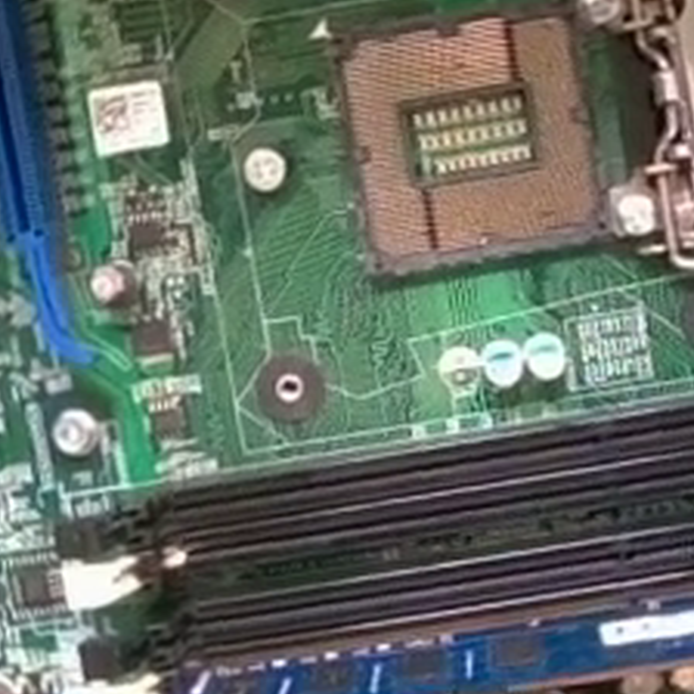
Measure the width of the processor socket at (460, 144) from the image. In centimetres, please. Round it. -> around 4 cm
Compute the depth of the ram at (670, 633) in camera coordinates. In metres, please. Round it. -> around 0.19 m
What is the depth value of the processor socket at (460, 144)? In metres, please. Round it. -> around 0.21 m
